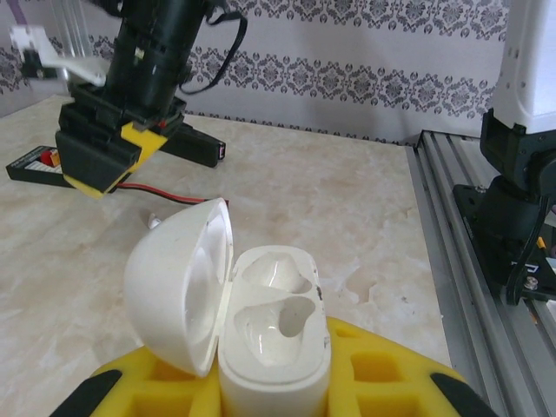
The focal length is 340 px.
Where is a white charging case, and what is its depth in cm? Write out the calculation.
Location: (276, 347)
Endpoints: (148, 233), (327, 384)
Apparent span = sqrt((327 - 148)^2 + (384 - 233)^2) = 234 px
Real span: about 4.2 cm
Depth = focal length * real span / apparent span = 340 * 4.2 / 234 = 6.1 cm
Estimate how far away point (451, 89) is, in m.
0.613
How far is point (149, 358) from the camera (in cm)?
6.6
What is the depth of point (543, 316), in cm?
31.3
